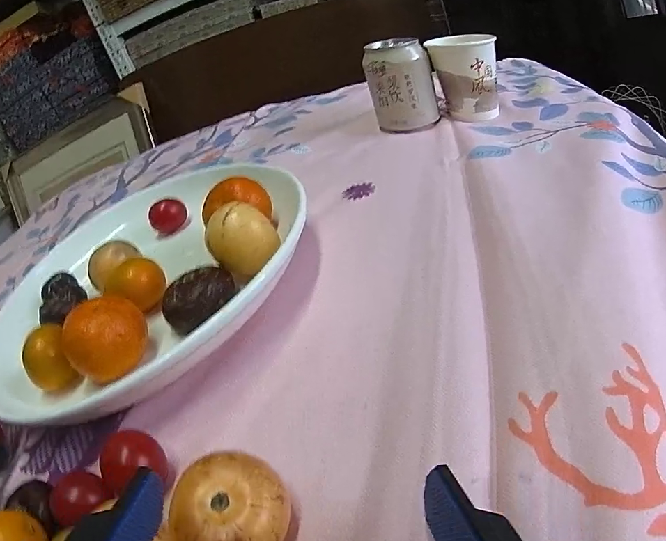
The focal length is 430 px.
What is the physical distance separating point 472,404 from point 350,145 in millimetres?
316

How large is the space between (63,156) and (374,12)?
1033 millimetres

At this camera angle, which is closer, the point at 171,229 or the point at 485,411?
the point at 485,411

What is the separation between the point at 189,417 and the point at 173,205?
7.83 inches

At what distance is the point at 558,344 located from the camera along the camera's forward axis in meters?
0.157

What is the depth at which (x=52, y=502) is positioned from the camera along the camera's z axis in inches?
5.19

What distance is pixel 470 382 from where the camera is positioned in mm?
159

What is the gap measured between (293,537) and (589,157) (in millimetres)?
304

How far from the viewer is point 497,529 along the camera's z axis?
75mm

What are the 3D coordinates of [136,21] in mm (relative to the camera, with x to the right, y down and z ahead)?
(-540, -772, 1020)

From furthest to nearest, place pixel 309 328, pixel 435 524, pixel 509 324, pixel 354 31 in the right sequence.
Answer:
pixel 354 31
pixel 309 328
pixel 509 324
pixel 435 524

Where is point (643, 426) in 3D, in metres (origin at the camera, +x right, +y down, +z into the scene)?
(0.115, 0.048, 0.118)

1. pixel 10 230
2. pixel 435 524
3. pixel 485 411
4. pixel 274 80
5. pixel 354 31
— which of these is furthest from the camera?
pixel 10 230

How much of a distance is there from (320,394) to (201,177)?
24.6 cm

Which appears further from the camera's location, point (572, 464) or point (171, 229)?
point (171, 229)

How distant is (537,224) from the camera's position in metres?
0.226

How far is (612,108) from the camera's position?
33.1cm

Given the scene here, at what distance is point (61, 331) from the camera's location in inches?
8.09

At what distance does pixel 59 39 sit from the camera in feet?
3.977

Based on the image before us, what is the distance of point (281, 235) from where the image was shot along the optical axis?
0.251 m

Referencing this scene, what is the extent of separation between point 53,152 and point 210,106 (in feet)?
1.869

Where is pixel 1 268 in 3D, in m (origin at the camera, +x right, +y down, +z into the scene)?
(-0.446, -0.028, 0.461)

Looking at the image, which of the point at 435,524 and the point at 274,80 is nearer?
the point at 435,524
